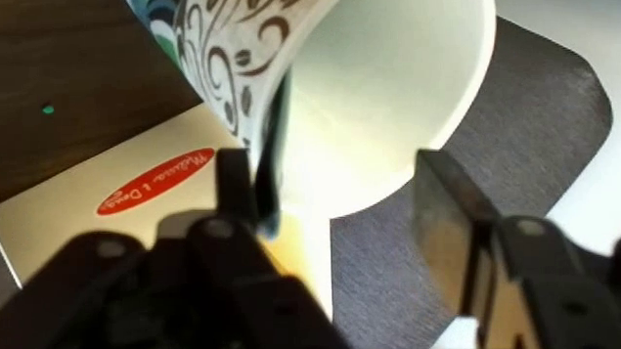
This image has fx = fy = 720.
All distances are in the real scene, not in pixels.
Checking: how far is pixel x=553, y=273 from pixel x=575, y=338? Tell me briefly.
Answer:
Roughly 1.8 cm.
Work out how far pixel x=78, y=89 is from pixel x=45, y=172. Tell me briefly.
Answer:
I'd say 4.0 cm.
the depth at pixel x=575, y=338? Tell me briefly.
Answer:
That's 9.9 cm.
Camera-to-pixel x=78, y=89 range? Tell me briefly.
Answer:
That's 27.5 cm.
Depth estimate for pixel x=263, y=255, please. Tell me briefly.
Answer:
Maybe 12.0 cm.
